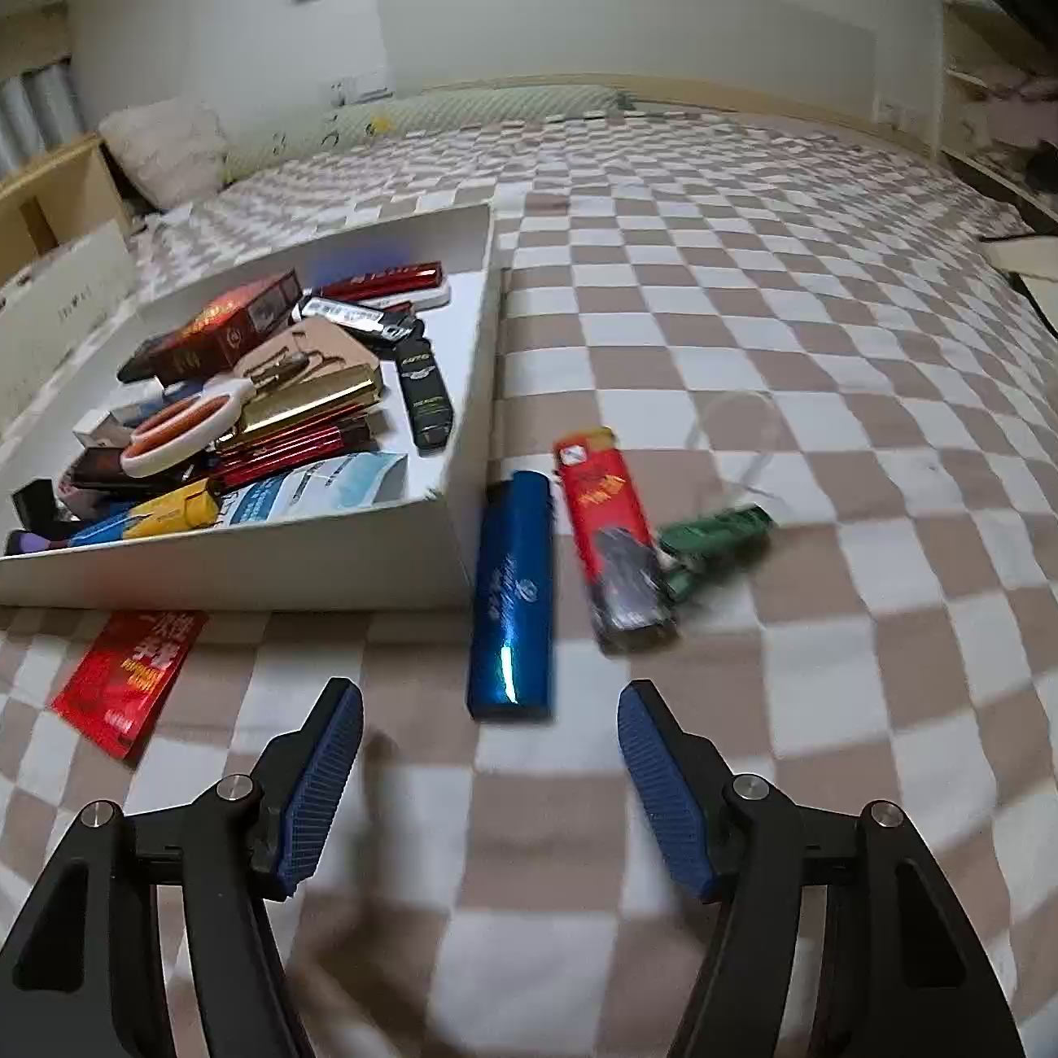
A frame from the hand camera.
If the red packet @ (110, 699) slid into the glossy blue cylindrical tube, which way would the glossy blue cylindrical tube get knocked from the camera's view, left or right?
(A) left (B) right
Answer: (B)
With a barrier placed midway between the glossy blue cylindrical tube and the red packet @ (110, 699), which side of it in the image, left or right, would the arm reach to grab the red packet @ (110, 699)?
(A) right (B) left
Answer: (B)
